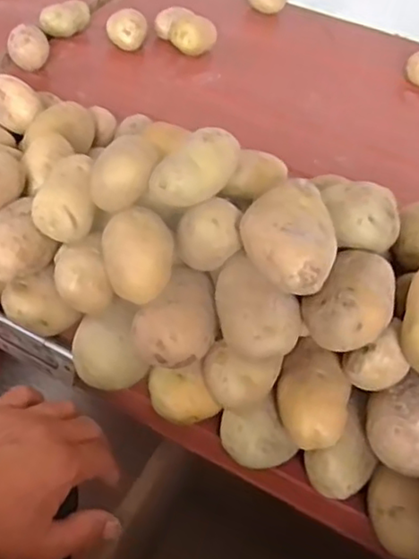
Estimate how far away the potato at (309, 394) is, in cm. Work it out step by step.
Endpoints: (309, 338), (309, 450)
Physical size: about 7.7 cm
Apparent size = 450 - 338 = 112 px
Focal length: about 650 px
Distance = focal length * physical size / apparent size = 650 * 7.7 / 112 = 44.7 cm
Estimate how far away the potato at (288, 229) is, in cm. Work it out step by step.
Endpoints: (290, 178), (290, 294)
Physical size: about 7.6 cm
Apparent size = 294 - 178 = 116 px
Distance = focal length * physical size / apparent size = 650 * 7.6 / 116 = 42.6 cm
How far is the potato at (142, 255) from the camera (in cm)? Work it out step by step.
Endpoints: (138, 205), (138, 305)
Physical size: about 7.2 cm
Apparent size = 305 - 205 = 100 px
Distance = focal length * physical size / apparent size = 650 * 7.2 / 100 = 46.8 cm
